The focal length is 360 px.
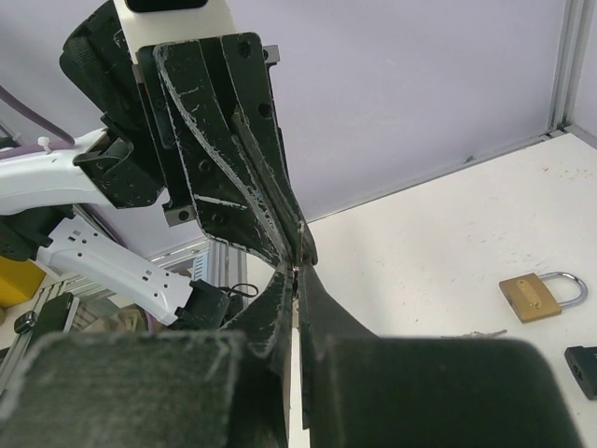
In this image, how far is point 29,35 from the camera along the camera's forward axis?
0.55 meters

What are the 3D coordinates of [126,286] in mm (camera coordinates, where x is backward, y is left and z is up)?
(-496, 238, -82)

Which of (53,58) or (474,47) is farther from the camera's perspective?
(474,47)

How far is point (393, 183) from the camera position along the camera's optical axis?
843 millimetres

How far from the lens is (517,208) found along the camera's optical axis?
2.066 ft

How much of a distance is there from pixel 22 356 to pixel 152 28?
0.88m

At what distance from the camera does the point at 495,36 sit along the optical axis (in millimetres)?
648

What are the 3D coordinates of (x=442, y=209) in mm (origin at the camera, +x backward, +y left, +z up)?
(-684, -269, 32)

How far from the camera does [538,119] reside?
0.78 meters

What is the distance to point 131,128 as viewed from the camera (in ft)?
0.89

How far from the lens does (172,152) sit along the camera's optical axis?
20.4cm

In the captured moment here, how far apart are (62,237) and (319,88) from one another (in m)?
0.48

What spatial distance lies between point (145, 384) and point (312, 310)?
2.53 inches

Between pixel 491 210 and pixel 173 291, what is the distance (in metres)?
0.55

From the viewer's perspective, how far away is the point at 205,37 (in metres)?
0.18

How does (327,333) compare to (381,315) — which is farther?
(381,315)

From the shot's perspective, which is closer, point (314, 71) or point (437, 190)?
point (314, 71)

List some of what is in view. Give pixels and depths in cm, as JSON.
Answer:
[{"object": "key", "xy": [300, 231], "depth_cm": 15.7}]
